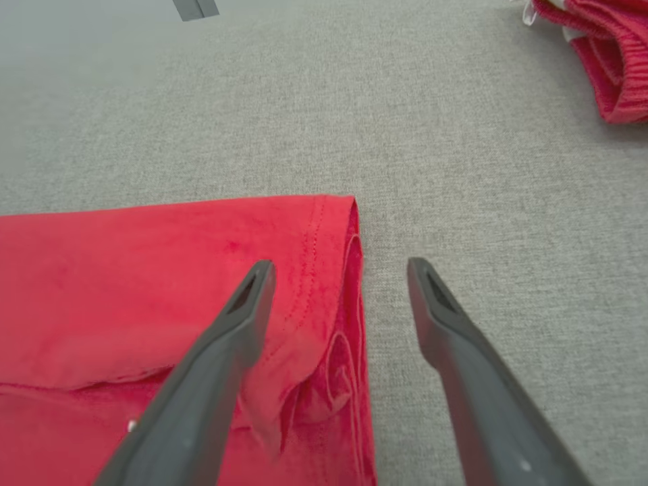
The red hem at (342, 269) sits 13 cm from the camera.
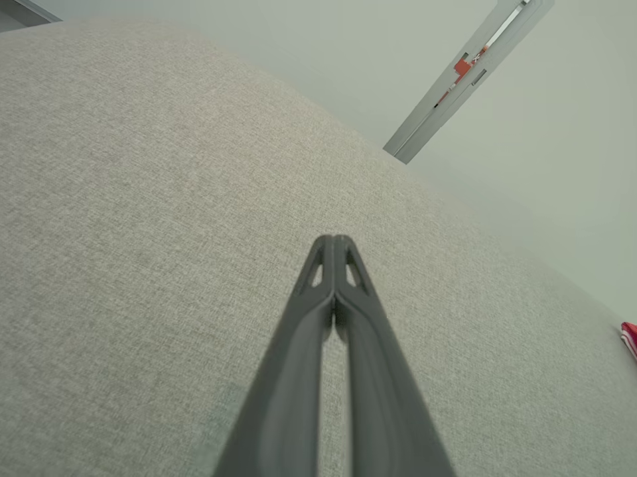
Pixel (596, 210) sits 73 cm from the camera.
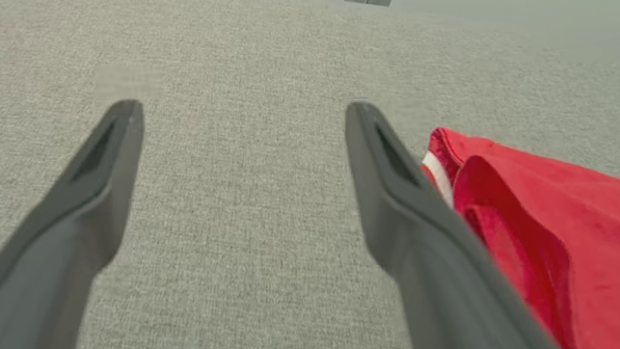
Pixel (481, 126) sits 33 cm from the camera.
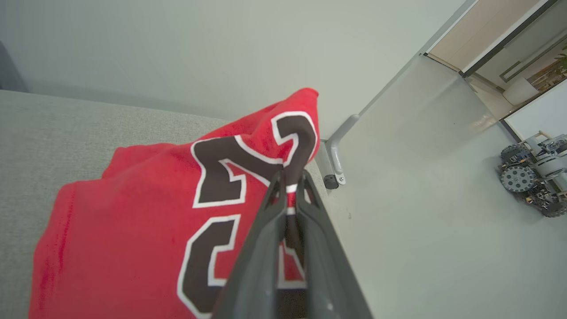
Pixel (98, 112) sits 27 cm from the camera.
